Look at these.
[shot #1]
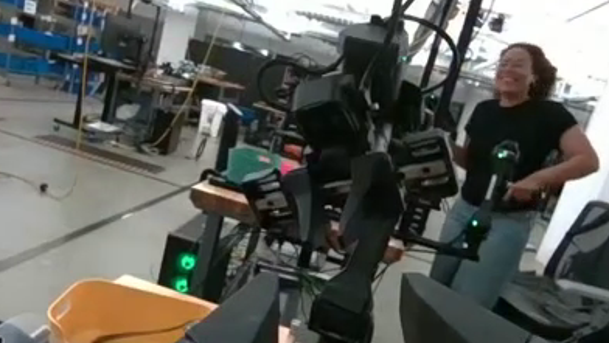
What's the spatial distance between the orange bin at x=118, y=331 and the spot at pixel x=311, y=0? 17 ft
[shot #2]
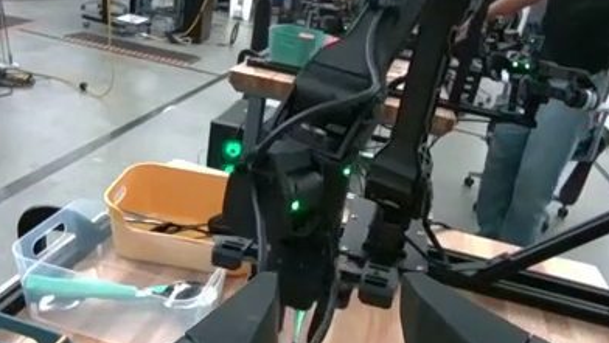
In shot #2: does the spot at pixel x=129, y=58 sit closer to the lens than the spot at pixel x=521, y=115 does No
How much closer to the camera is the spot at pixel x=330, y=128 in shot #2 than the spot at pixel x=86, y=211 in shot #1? 11 ft
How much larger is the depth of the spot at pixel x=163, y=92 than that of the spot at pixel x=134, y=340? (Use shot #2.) 12 ft
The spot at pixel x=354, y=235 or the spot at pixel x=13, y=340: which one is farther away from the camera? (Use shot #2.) The spot at pixel x=354, y=235
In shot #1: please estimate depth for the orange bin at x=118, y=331 2 ft
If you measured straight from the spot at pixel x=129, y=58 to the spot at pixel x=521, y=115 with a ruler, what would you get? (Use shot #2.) 14 ft
